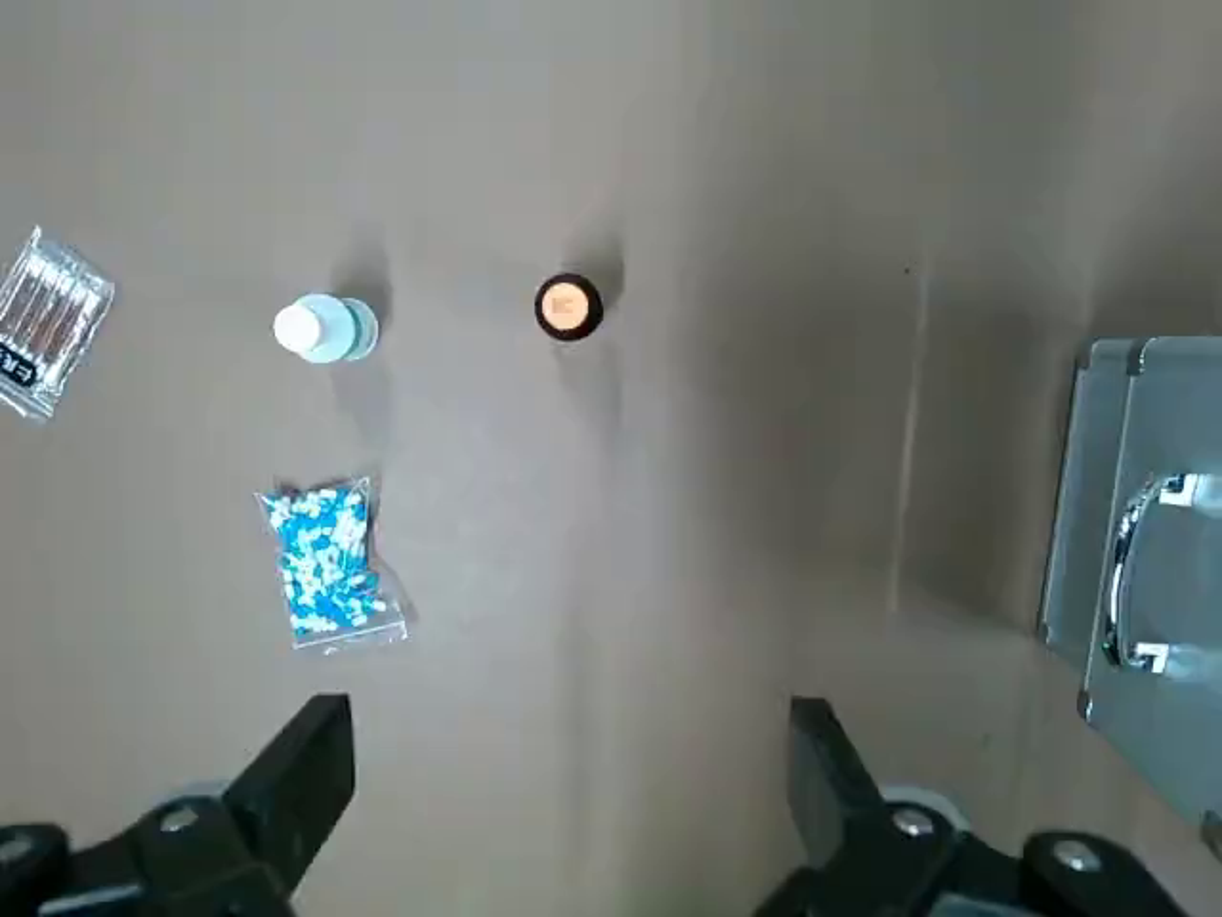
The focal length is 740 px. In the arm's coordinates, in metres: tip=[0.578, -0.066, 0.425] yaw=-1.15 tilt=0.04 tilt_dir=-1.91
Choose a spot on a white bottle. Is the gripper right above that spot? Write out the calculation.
White bottle: pixel (325, 329)
Where the gripper would land: (597, 451)
Offset right in the picture ~ -0.172 m
Offset up in the picture ~ 0.091 m
Picture right, in the arm's axes = (cos(yaw), sin(yaw)) = (cos(-1.15), sin(-1.15)) = (0.408, -0.913)
Picture up, in the arm's axes = (-sin(yaw), cos(yaw)) = (0.913, 0.408)
Move = offset right * picture right + offset up * picture up = -0.172 * (0.408, -0.913) + 0.091 * (0.913, 0.408) = (0.013, 0.194) m
Goal = tip + move = (0.578, -0.066) + (0.013, 0.194) = (0.591, 0.128) m
Distance to move = sqrt(0.013**2 + 0.194**2) = 0.194 m
Lined up (within 0.02 m)? 0.194 >= 0.02, so no
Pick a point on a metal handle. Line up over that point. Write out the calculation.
Metal handle: pixel (1148, 658)
Where the gripper would land: (597, 451)
Offset right in the picture ~ 0.303 m
Offset up in the picture ~ -0.093 m
Picture right, in the arm's axes = (cos(yaw), sin(yaw)) = (cos(-1.15), sin(-1.15)) = (0.408, -0.913)
Picture up, in the arm's axes = (-sin(yaw), cos(yaw)) = (0.913, 0.408)
Move = offset right * picture right + offset up * picture up = 0.303 * (0.408, -0.913) + (-0.093) * (0.913, 0.408) = (0.039, -0.315) m
Goal = tip + move = (0.578, -0.066) + (0.039, -0.315) = (0.617, -0.381) m
Distance to move = sqrt(0.039**2 + (-0.315)**2) = 0.317 m
Lined up before the move (within 0.02 m)? 0.317 >= 0.02, so no
